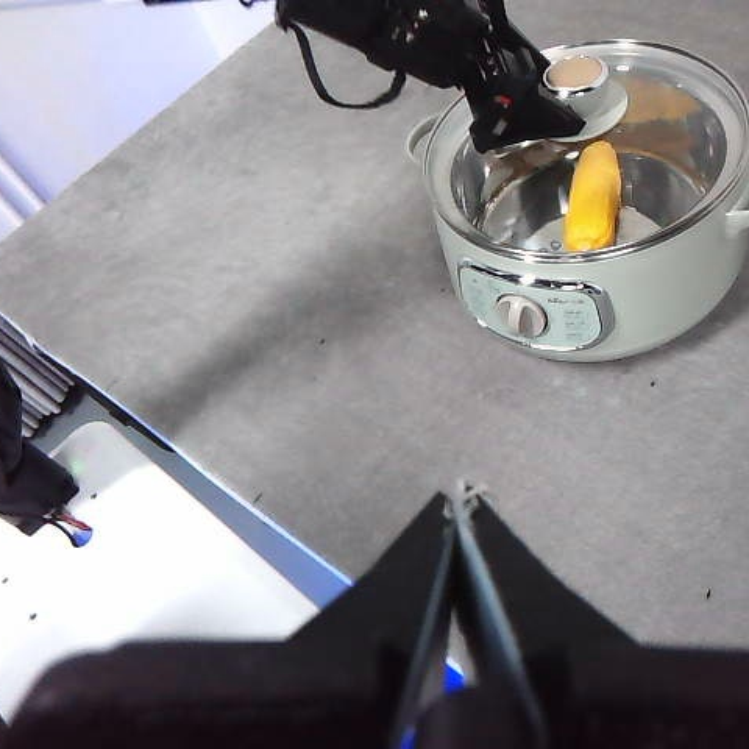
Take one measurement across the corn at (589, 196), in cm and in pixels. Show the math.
True span: about 4.2 cm
Edge pixels: (568, 194), (620, 200)
Span in the image = sqrt((620 - 568)^2 + (200 - 194)^2) = 52 px
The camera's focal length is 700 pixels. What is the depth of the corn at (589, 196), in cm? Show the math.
Distance = focal length * true span / span in the image = 700 * 4.2 / 52 = 56.5 cm
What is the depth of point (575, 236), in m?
0.54
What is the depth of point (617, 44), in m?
0.56
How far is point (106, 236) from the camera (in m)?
0.81
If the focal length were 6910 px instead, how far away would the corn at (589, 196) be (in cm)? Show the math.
Distance = focal length * true span / span in the image = 6910 * 4.2 / 52 = 558.1 cm
